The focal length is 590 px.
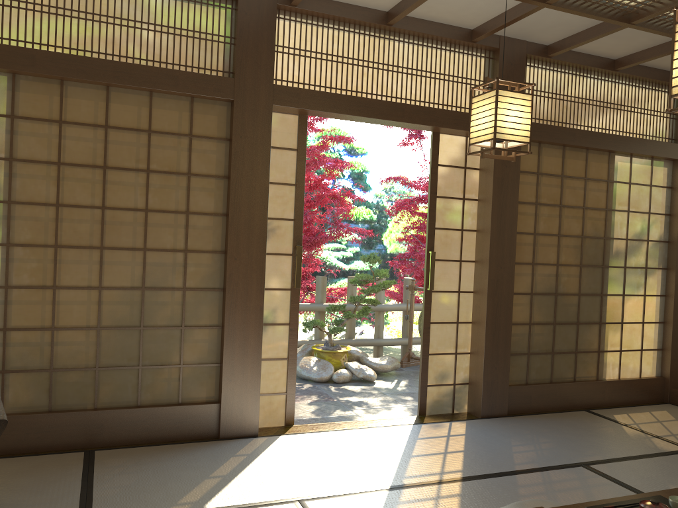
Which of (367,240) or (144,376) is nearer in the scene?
(144,376)

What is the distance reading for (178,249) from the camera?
381cm

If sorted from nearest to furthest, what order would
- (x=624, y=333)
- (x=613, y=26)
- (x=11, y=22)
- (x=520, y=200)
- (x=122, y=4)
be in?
1. (x=11, y=22)
2. (x=122, y=4)
3. (x=613, y=26)
4. (x=520, y=200)
5. (x=624, y=333)

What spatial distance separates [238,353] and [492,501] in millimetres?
1794

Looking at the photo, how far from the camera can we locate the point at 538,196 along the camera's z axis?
4860 millimetres

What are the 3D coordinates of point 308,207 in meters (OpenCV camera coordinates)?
(-0.42, -0.63, 7.97)

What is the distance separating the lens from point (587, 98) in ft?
16.4

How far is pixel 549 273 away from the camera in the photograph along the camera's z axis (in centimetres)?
493

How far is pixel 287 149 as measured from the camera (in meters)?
4.16

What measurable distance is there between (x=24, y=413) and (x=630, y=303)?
4864mm

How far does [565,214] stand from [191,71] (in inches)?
126

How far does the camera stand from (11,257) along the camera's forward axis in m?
3.45

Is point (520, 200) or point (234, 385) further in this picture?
point (520, 200)

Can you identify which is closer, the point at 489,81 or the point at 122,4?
the point at 489,81

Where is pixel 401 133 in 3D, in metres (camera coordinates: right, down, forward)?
(1.18, -2.28, 11.09)

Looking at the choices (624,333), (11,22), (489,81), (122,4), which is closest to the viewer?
(489,81)

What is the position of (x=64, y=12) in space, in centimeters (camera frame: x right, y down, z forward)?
(-164, -145, 351)

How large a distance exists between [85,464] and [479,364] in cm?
289

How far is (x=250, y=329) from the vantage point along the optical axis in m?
3.90

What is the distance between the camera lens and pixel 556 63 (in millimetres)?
4856

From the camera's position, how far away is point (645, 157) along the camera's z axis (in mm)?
5289

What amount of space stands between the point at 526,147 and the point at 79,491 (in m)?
3.96

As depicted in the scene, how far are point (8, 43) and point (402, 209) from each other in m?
7.20
